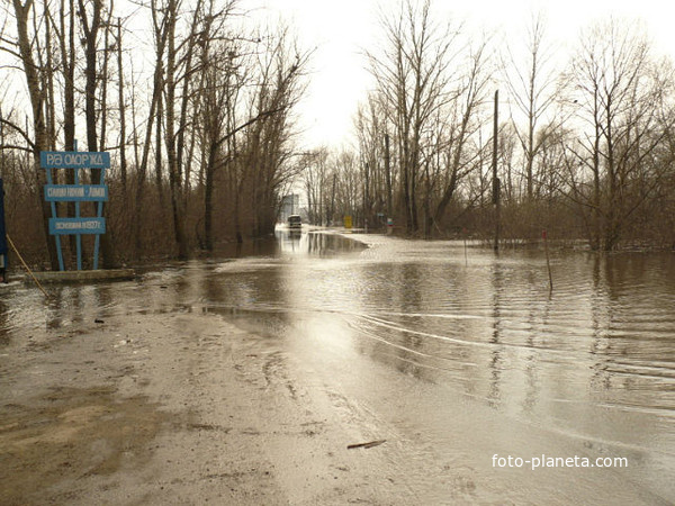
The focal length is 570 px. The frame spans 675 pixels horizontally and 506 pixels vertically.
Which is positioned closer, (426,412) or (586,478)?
(586,478)

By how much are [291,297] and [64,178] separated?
1453 cm

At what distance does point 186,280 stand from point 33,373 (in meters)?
8.85

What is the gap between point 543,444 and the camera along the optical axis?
395cm

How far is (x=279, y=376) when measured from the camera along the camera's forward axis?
571 cm

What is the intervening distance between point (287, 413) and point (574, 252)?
21.8m

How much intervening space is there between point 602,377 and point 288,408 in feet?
10.2

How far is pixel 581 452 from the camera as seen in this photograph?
3.82 metres

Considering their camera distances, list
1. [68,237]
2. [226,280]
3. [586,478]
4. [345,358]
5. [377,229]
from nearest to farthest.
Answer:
1. [586,478]
2. [345,358]
3. [226,280]
4. [68,237]
5. [377,229]

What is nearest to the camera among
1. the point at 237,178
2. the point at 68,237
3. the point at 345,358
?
the point at 345,358

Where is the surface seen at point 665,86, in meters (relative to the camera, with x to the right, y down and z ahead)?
(15.08, -7.68, 26.33)

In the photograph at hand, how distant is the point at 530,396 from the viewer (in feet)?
16.5

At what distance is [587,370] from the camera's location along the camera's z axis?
19.1ft

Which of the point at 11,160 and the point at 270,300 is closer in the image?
the point at 270,300

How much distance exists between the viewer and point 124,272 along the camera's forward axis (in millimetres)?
15289

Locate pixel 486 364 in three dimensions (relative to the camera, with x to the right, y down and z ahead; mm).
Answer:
(1591, 1195, 6109)

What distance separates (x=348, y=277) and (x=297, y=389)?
989 centimetres

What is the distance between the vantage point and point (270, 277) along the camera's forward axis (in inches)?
598

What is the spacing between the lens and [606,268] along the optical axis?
16.4m

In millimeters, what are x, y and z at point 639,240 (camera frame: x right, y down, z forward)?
(12135, -520, 23000)

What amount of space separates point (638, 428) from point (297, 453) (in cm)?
254

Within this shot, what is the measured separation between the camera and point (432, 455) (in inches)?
148

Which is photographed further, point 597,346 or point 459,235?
point 459,235
